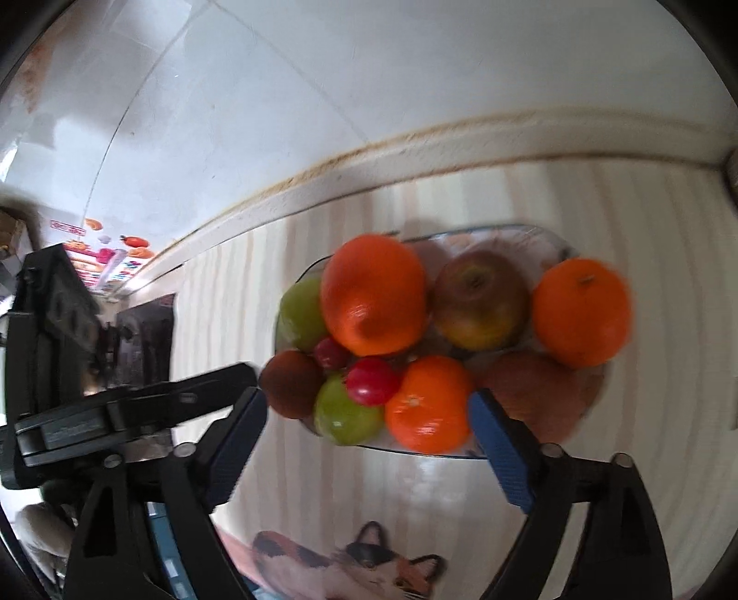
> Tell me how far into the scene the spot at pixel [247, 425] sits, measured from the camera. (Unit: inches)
3.6
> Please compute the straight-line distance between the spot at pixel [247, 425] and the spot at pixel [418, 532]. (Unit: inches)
8.0
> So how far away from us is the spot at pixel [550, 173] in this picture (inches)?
7.3
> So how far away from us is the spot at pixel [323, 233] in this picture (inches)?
11.5
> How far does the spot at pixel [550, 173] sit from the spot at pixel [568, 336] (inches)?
6.2
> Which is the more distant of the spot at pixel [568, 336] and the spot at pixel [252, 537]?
spot at pixel [252, 537]
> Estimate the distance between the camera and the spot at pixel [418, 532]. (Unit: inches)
7.7
